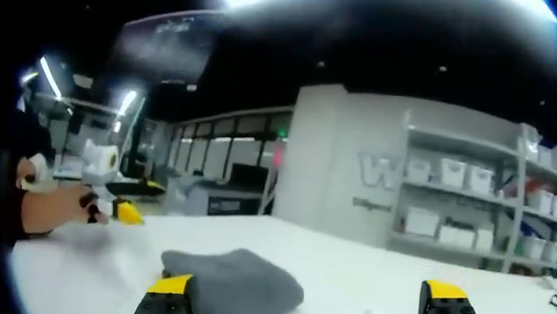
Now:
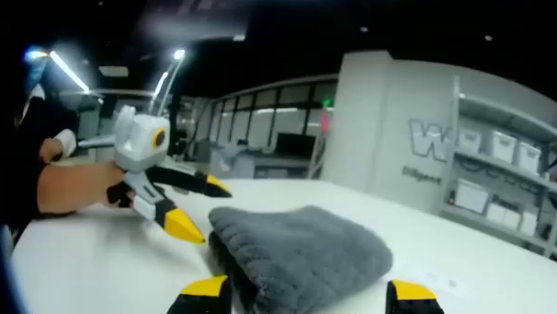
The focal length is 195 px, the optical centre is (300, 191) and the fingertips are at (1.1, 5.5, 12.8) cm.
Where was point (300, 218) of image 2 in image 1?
[230, 260]
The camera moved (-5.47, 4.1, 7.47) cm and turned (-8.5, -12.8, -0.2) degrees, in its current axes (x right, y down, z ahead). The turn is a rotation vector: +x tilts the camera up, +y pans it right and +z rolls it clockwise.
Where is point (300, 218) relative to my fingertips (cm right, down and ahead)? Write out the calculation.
In image 1: (230, 260)
Lens distortion: too large to triangulate
Estimated depth ≈ 26.3 cm
Right of the camera = (x - centre x) * depth / focal length = (300 - 300) * 26.3 / 195 = 0.0 cm
Down from the camera = (y - centre y) * depth / focal length = (218 - 191) * 26.3 / 195 = 3.6 cm
From the fingertips = (right, down, depth) - fingertips = (0.0, 3.6, 26.3) - (1.1, 5.5, 12.8) = (-1.1, -1.9, 13.5) cm
Is that point where the fingertips would close? no
